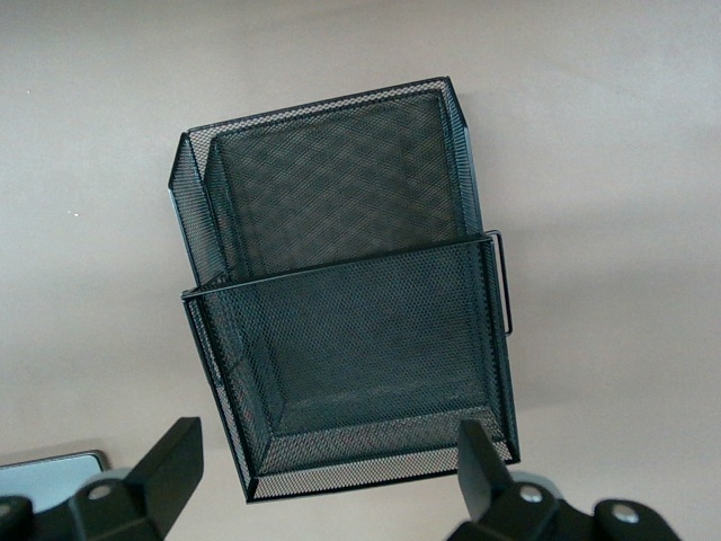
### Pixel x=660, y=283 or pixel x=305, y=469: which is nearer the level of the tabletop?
pixel x=660, y=283

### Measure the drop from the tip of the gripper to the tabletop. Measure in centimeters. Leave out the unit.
33.4

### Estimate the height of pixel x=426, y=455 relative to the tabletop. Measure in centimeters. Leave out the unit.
13.0

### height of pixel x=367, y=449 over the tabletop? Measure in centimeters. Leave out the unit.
11.1

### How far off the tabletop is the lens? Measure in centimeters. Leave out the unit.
48.0

